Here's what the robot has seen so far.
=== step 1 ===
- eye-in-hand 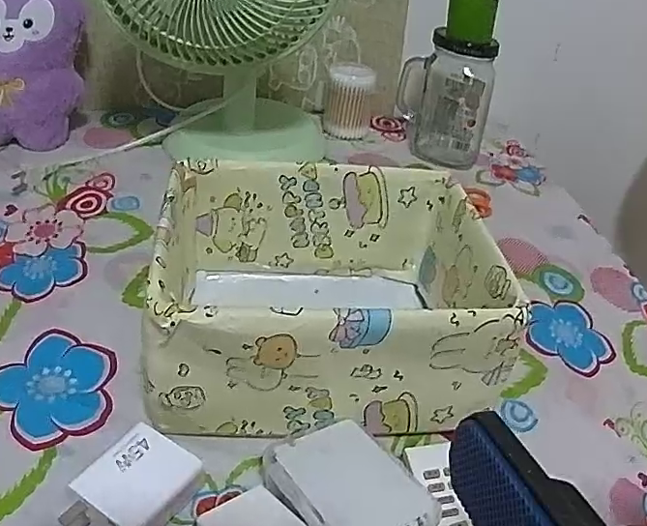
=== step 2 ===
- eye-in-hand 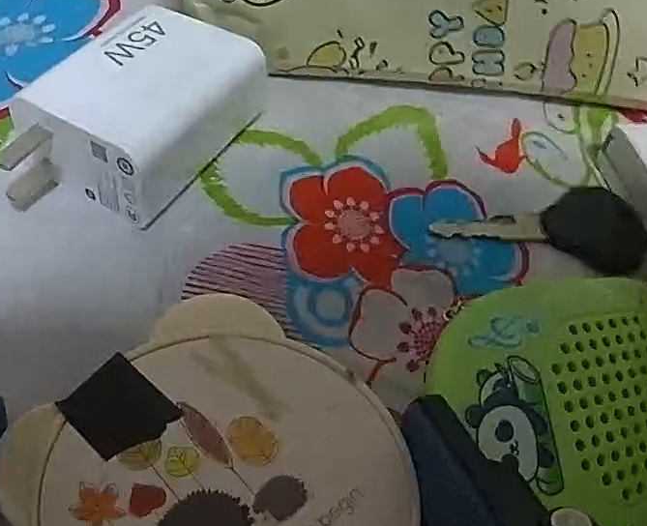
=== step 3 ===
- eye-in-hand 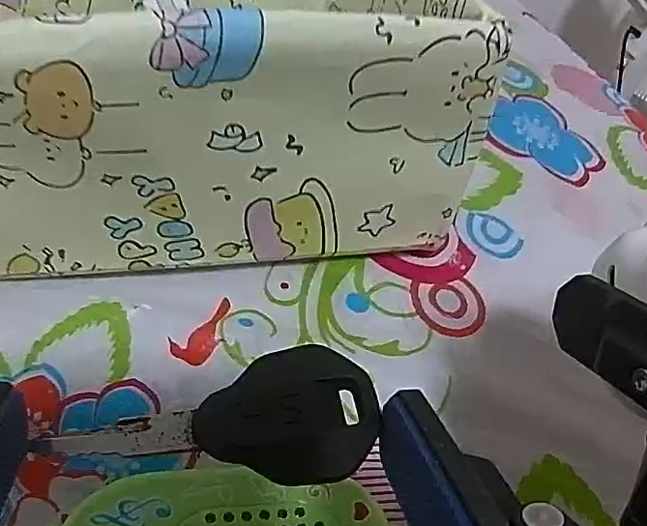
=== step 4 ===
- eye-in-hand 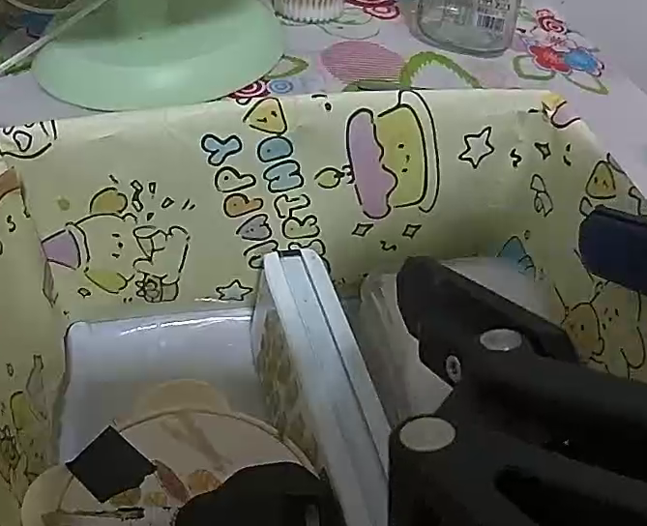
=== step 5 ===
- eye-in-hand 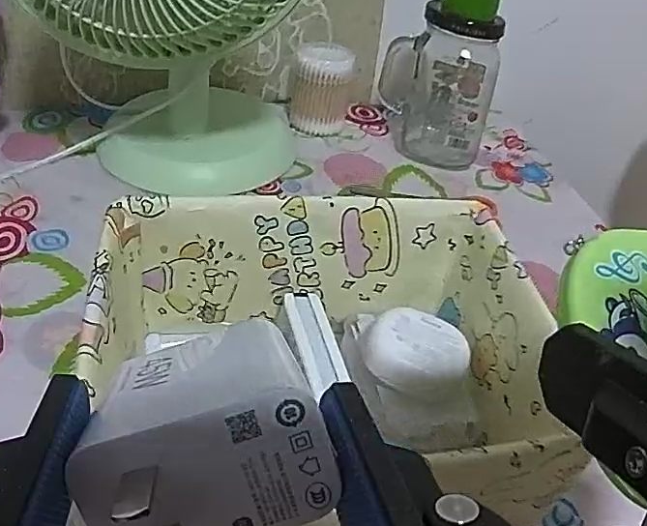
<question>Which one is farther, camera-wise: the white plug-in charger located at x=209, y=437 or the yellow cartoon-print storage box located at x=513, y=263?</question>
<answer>yellow cartoon-print storage box</answer>
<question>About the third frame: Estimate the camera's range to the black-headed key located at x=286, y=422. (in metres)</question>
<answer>0.120</answer>
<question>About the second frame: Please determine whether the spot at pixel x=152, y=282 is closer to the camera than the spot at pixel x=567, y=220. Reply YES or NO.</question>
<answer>YES</answer>
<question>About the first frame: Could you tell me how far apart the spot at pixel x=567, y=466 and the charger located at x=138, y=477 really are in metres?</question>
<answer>0.257</answer>
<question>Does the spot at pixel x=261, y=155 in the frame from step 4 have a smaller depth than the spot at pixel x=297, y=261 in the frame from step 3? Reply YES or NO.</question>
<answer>YES</answer>
